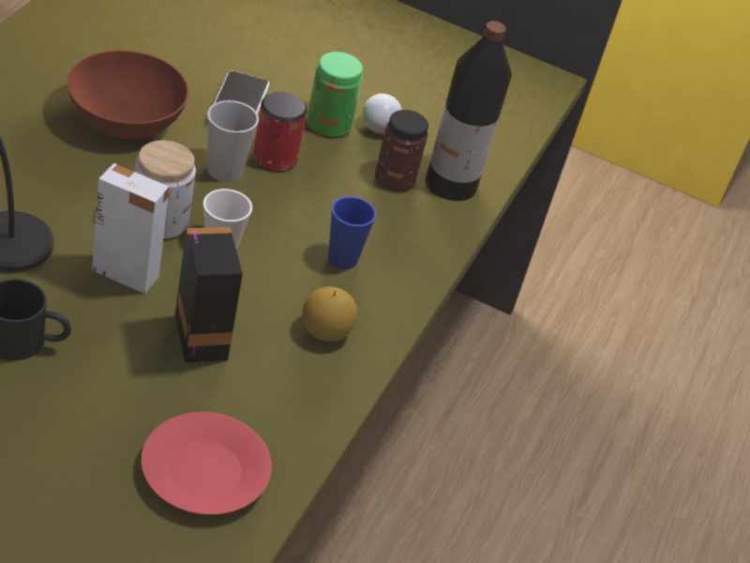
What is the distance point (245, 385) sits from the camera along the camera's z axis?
203.4 centimetres

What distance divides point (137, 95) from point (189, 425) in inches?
28.07

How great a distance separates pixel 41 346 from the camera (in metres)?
2.010

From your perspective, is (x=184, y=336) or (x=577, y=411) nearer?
(x=184, y=336)

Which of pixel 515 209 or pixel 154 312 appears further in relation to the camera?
pixel 515 209

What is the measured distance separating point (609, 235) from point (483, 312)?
0.444m

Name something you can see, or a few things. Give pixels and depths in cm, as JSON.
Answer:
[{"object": "plate", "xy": [206, 463], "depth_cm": 191.9}, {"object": "jar", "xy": [401, 150], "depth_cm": 233.4}]

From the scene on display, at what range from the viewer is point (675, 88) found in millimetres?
3419

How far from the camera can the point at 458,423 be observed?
2.898 m

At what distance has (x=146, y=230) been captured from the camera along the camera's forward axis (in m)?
2.044

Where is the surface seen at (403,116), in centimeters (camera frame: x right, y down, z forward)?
(4.5, -26.1, 234.2)

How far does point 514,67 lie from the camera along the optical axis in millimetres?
2721

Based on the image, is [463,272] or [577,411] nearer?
[463,272]

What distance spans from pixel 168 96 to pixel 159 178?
0.330 m

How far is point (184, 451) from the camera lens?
1925 millimetres

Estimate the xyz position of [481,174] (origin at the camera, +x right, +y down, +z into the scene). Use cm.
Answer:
(17.3, -17.4, 240.0)

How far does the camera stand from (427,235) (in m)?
2.332

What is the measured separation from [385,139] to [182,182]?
36.7 cm
